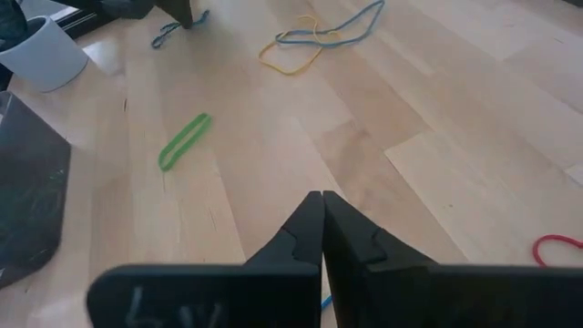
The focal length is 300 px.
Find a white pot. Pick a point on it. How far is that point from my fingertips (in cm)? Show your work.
Where the fingertips would meet: pixel (319, 213), depth ≈ 10.9 cm
White pot: pixel (47, 59), depth ≈ 44.1 cm
Forward = object depth - fingertip depth = 44.1 - 10.9 = 33.2 cm
Right of the fingertips ≈ -37.6 cm
Down from the fingertips ≈ -17.4 cm
Total distance = sqrt(forward^2 + right^2 + down^2) = sqrt(33.2^2 + (-37.6)^2 + (-17.4)^2) = 53.1 cm
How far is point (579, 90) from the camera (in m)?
0.234
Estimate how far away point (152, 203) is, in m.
0.287
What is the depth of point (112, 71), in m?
0.458
